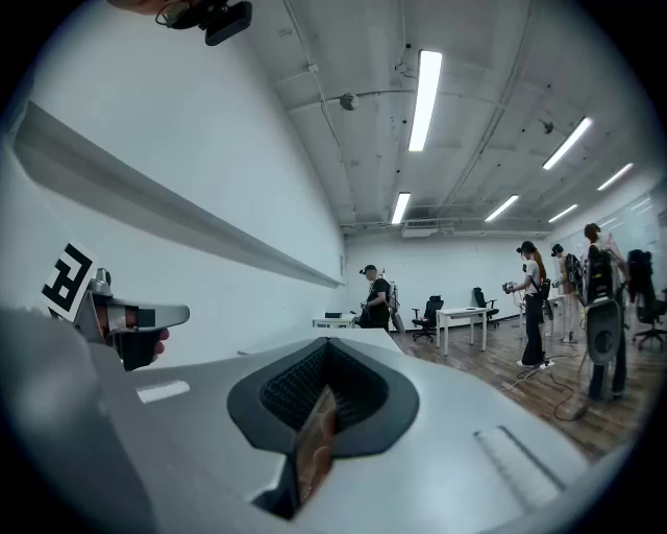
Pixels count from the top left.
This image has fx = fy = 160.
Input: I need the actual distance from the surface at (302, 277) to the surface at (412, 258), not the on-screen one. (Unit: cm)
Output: Around 347.5 centimeters.
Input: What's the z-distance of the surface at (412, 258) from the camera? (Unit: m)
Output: 4.210 meters.
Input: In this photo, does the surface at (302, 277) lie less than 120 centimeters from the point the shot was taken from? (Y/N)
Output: N.
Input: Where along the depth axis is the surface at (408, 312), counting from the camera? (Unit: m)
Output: Estimated at 3.953 meters.
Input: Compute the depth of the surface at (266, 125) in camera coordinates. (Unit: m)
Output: Somewhere near 1.069 meters.
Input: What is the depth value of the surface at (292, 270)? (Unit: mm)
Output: I'd estimate 1763 millimeters.
